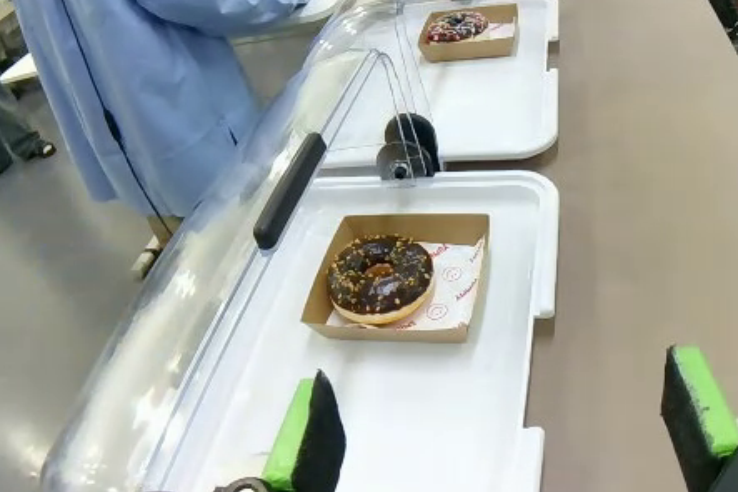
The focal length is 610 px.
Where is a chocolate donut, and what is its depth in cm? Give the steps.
Position in the image: (382, 277)
Edge pixels: (329, 280), (432, 280)
Span in pixels = 432 - 329 = 103 px
Real span: about 8.9 cm
Distance from the camera = focal length * real span / span in pixels = 610 * 8.9 / 103 = 52.7 cm
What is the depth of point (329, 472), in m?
0.121
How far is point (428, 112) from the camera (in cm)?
73.6
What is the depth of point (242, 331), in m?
0.516
